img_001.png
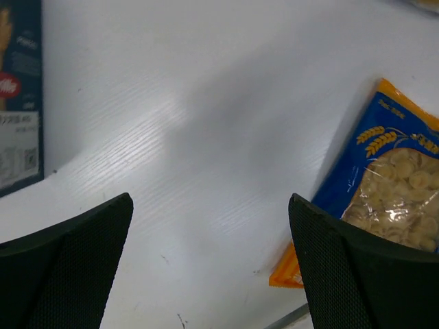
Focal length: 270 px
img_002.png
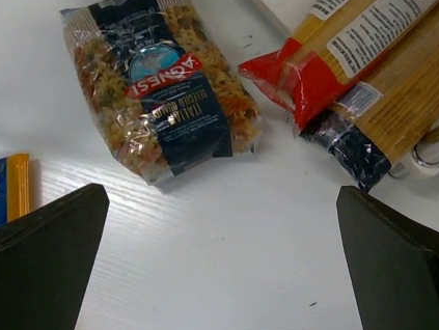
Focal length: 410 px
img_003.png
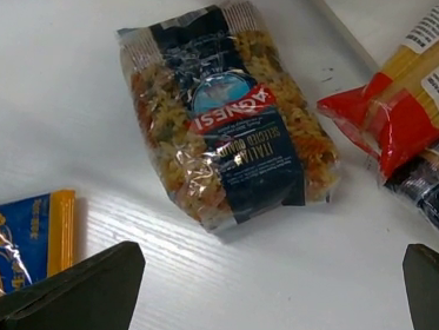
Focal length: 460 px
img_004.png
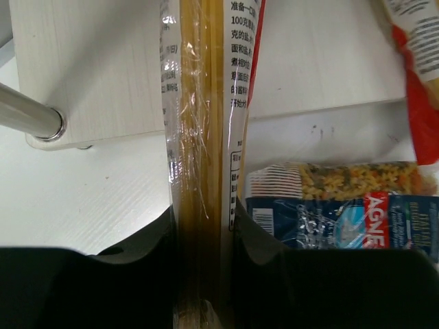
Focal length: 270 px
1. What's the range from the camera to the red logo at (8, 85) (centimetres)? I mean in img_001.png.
23.1 centimetres
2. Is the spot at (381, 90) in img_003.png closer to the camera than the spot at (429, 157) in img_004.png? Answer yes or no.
no
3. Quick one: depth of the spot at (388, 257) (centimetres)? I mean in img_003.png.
37.2 centimetres
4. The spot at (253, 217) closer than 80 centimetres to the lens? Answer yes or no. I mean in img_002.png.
yes
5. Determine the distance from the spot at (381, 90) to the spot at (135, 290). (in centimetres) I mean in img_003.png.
21.9 centimetres
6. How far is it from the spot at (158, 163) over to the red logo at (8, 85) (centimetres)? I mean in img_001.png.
15.3 centimetres
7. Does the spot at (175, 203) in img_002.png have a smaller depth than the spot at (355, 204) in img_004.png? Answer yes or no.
no
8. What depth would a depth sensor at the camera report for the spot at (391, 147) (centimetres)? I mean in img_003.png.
29.1 centimetres
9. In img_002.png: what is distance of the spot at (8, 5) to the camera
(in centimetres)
45.2 centimetres
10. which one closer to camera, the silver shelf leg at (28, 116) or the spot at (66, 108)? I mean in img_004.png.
the silver shelf leg at (28, 116)
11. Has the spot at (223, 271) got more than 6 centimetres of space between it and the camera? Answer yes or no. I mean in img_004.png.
yes
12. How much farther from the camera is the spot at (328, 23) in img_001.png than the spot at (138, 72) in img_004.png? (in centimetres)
6.7 centimetres
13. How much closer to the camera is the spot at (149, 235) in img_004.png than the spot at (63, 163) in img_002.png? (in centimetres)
32.2 centimetres
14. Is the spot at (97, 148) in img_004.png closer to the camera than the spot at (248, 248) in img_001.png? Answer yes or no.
yes
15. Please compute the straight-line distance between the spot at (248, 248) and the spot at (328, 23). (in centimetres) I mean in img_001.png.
28.1 centimetres
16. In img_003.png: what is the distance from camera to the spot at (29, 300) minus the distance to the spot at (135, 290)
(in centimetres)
-4.7 centimetres
